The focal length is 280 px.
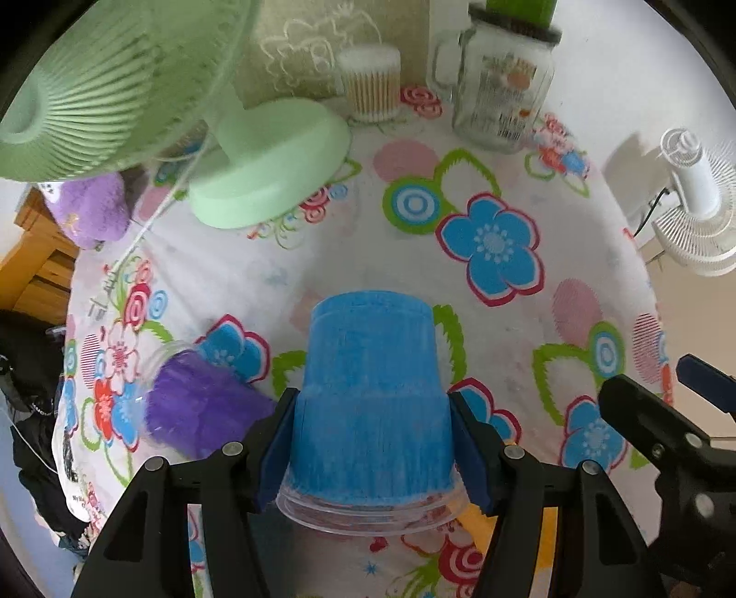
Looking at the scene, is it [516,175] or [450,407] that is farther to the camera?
[516,175]

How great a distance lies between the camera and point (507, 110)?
6.32 inches

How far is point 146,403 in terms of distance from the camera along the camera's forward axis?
116mm

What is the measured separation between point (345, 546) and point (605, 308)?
0.897ft

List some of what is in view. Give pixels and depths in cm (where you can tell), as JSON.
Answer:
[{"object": "cotton-swab tub", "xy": [370, 83], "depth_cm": 18.8}, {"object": "green desk fan", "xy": [183, 106]}, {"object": "glass jar", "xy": [501, 87]}, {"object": "blue cup", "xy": [370, 400], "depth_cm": 8.5}, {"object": "purple cup", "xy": [202, 405], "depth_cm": 12.7}, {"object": "purple plush", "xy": [92, 207]}]

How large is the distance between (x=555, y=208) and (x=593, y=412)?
0.176 meters

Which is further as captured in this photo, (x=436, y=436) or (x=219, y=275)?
(x=219, y=275)

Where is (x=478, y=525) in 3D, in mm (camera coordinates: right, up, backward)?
(58, -110, -114)

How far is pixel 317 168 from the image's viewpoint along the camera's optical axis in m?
0.213

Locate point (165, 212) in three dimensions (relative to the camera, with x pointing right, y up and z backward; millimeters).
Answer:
(-229, 121, -237)

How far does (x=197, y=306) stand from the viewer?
0.672 feet

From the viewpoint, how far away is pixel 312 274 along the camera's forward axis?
0.659ft

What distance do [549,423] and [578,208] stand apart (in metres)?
0.194

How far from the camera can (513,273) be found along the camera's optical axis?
7.39 inches

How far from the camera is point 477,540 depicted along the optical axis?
11.7cm

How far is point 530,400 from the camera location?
167mm

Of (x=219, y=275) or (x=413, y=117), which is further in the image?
(x=413, y=117)

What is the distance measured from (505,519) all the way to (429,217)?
200 millimetres
